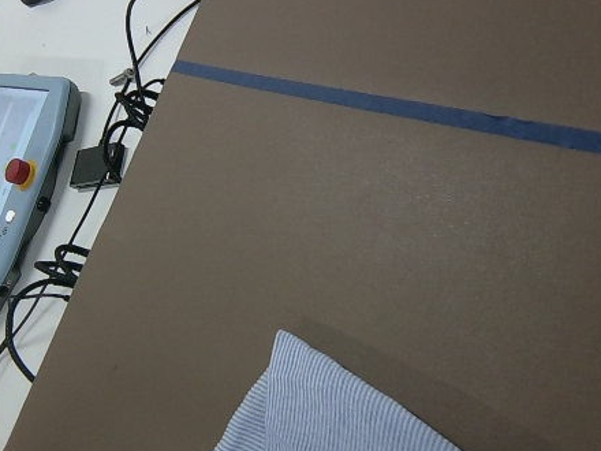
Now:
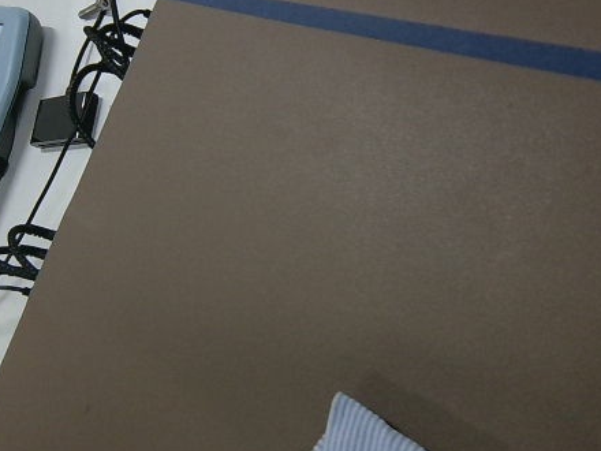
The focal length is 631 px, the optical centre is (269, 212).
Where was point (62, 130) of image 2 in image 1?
[95, 173]
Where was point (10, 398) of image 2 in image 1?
[57, 366]
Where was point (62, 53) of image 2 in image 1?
[95, 113]
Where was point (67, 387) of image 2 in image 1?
[101, 354]
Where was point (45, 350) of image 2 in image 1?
[84, 330]
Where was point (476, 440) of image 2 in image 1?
[365, 354]
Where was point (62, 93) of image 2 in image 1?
[95, 144]
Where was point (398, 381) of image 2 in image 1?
[320, 323]
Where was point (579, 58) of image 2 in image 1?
[431, 110]
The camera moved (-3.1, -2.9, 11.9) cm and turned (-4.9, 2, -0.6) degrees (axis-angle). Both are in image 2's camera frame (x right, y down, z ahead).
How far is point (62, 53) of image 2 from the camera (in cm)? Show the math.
In image 1: (95, 113)
Lens distortion: small
With the camera's turn undone = (95, 113) rotated by (4.9, -2, 0.6) degrees = (69, 53)
Parallax in x = 69 - 62 = 7 px, too small to triangulate
Depth by eye ≈ 59.8 cm
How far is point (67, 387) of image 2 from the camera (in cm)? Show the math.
In image 1: (101, 354)
Lens distortion: small
With the camera's turn undone = (101, 354) rotated by (4.9, -2, 0.6) degrees = (79, 297)
Parallax in y = 297 - 387 = -90 px
Pixels from centre = 297 - 212 = 85 px
Depth = (focal length · move down - pixels from centre · move ahead) / parallax = (631 · (-2.9) - 85 · 11.9) / (-90) = (-1829.9 - 1011.5) / (-90) = -2841.4 / (-90) = 31.6 cm
